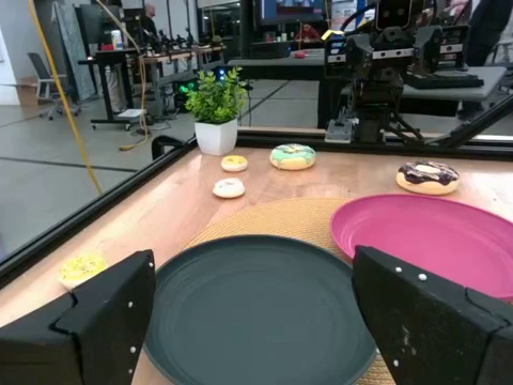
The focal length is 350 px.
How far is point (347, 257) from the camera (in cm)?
34.9
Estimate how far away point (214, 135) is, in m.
0.70
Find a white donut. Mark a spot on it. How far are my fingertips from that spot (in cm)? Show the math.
Where the fingertips would meet: pixel (250, 256), depth ≈ 11.0 cm
White donut: pixel (229, 188), depth ≈ 53.9 cm
Ahead = object depth − fingertip depth = 53.9 − 11.0 = 42.9 cm
Right of the fingertips ≈ 0.6 cm
Down from the fingertips ≈ -3.0 cm
Total distance = √(ahead² + right² + down²) = √(42.9² + 0.6² + (-3.0)²) = 43.0 cm
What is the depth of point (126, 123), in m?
4.61
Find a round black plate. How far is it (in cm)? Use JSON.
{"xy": [257, 324], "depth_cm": 28.8}
